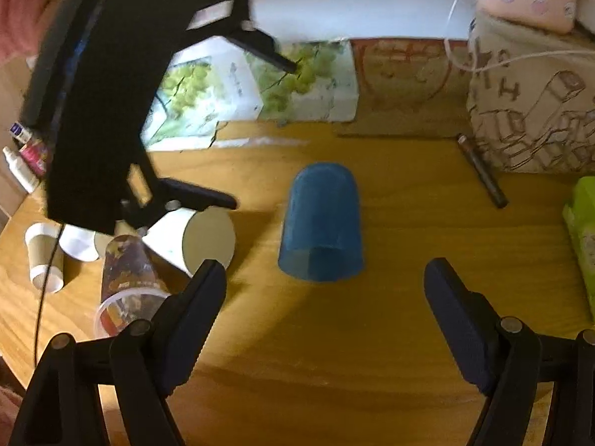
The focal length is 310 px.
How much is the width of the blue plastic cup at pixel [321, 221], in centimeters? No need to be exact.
approx. 7 centimeters

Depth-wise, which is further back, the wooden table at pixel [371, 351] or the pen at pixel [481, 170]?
the pen

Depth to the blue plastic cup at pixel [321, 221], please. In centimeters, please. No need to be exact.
approx. 25 centimeters

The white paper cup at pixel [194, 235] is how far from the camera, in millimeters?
approx. 258 millimeters

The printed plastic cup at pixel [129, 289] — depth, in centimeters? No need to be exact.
approx. 20 centimeters

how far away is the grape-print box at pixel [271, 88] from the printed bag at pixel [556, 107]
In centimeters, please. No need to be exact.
approx. 38 centimeters

